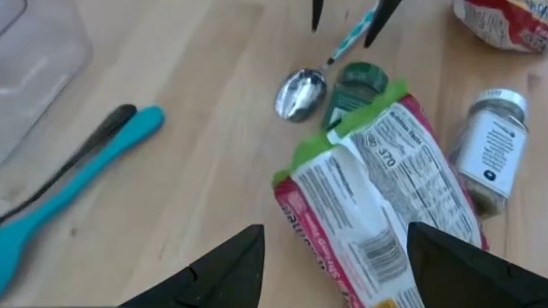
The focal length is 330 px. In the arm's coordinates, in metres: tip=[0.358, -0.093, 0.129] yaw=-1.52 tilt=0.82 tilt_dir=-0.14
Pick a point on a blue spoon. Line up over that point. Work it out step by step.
Blue spoon: at (17, 232)
Spot straight below the gripper: (279, 286)
Offset right in the picture ~ -0.166 m
Offset up in the picture ~ 0.027 m
Picture right, in the arm's axes = (cos(yaw), sin(yaw)) = (cos(-1.52), sin(-1.52)) = (0.051, -0.999)
Picture up, in the arm's axes = (-sin(yaw), cos(yaw)) = (0.999, 0.051)
Move = offset right * picture right + offset up * picture up = -0.166 * (0.051, -0.999) + 0.027 * (0.999, 0.051) = (0.019, 0.167) m
New position = tip + move = (0.358, -0.093) + (0.019, 0.167) = (0.377, 0.074) m
Length of the move = sqrt(0.019**2 + 0.167**2) = 0.168 m
Lined up to begin with (within 0.02 m)? 0.168 >= 0.02, so no
